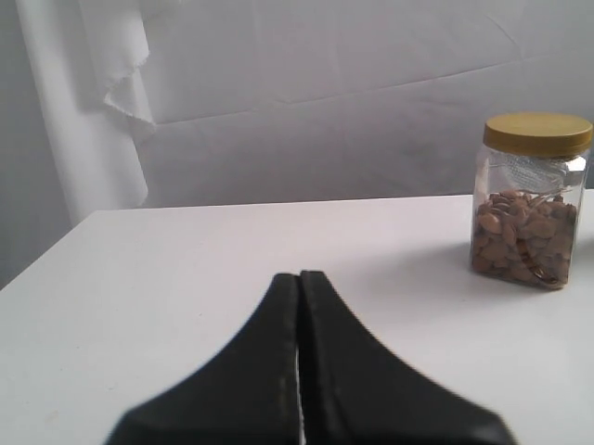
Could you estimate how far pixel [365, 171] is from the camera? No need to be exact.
0.88 m from the camera.
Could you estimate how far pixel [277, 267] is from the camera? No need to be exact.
0.52 m from the camera.
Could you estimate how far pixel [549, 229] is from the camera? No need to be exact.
0.41 m from the camera.
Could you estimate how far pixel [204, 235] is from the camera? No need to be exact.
0.61 m from the camera.
